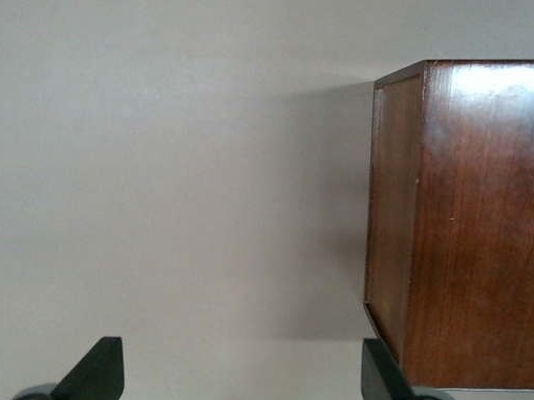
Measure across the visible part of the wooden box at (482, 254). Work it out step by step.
True span: about 33.8 cm
Endpoints: (482, 61), (482, 386)
Span in the image = 386 - 61 = 325 px
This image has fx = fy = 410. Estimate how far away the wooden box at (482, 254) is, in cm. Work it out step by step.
Distance = focal length * true span / span in the image = 410 * 33.8 / 325 = 42.6 cm
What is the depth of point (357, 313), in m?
0.654
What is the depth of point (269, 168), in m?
0.612
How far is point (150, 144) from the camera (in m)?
0.610
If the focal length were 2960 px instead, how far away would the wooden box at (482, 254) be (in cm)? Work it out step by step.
Distance = focal length * true span / span in the image = 2960 * 33.8 / 325 = 307.8 cm
